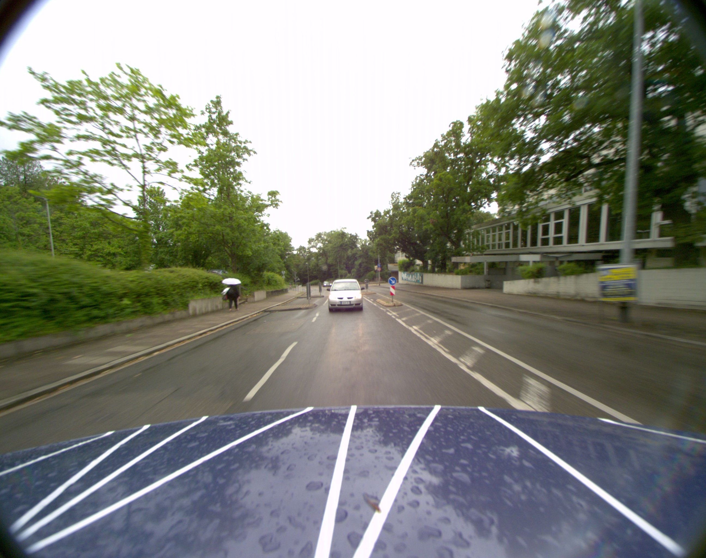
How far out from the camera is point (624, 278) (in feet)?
19.5

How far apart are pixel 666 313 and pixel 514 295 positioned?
7.26m

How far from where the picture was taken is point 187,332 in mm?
8183

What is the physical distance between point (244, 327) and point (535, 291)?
14678 millimetres

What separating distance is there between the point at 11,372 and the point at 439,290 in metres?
22.4

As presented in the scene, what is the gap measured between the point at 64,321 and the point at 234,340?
3.93 m

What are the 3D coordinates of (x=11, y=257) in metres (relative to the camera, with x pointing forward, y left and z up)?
(6.55, 9.07, 0.64)

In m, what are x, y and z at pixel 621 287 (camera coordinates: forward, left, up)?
(6.01, -6.47, -0.13)

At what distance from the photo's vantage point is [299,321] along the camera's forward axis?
10283 millimetres

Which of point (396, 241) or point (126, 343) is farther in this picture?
point (396, 241)

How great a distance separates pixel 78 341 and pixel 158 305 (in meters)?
2.49

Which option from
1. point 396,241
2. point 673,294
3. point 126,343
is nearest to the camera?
point 126,343

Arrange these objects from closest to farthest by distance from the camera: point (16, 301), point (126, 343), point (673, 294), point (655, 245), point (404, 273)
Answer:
point (16, 301)
point (126, 343)
point (673, 294)
point (655, 245)
point (404, 273)

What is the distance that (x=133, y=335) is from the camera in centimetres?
765

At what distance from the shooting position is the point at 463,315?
9680mm

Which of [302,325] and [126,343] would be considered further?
[302,325]

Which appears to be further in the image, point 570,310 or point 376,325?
point 570,310

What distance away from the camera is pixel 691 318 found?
6.84 metres

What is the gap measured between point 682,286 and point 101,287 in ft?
57.3

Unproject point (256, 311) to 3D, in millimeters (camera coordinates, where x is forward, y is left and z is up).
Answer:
(13661, 5373, -1634)

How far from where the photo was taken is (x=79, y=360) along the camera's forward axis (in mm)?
5452

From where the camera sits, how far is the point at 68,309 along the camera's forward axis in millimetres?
6209

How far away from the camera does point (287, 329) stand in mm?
8572
